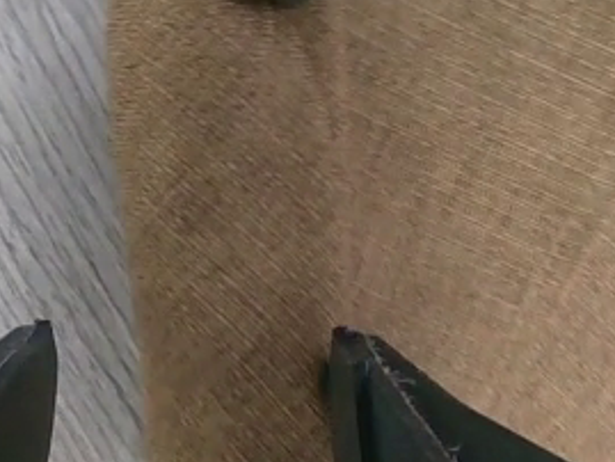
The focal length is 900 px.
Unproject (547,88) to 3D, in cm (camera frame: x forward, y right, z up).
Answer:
(19.7, 5.0, 3.0)

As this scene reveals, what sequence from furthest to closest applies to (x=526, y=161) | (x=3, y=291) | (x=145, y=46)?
1. (x=526, y=161)
2. (x=3, y=291)
3. (x=145, y=46)

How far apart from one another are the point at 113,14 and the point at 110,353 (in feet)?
0.23

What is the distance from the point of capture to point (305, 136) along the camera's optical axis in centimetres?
17.4

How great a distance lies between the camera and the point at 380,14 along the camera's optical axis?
18.6 centimetres

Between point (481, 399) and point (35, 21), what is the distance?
0.409 ft

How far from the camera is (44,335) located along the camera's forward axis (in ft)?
0.46

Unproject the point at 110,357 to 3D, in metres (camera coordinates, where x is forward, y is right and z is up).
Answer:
(0.184, -0.041, -0.027)

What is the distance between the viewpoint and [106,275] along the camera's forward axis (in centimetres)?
18.1

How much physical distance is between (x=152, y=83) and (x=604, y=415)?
129mm

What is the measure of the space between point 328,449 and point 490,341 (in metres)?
0.05

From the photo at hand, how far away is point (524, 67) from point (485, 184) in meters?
0.03

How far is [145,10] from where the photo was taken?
0.15m

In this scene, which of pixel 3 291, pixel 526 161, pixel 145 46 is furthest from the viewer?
pixel 526 161

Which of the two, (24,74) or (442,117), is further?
(442,117)

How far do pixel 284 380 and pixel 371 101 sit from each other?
6.0 cm

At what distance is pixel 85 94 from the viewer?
0.18 m

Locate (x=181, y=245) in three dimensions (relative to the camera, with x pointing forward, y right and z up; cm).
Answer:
(16.5, -2.4, -0.3)

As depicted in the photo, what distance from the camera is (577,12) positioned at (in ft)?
0.64

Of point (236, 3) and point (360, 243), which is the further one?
point (360, 243)

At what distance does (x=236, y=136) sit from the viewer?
164 millimetres

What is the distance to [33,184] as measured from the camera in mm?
176
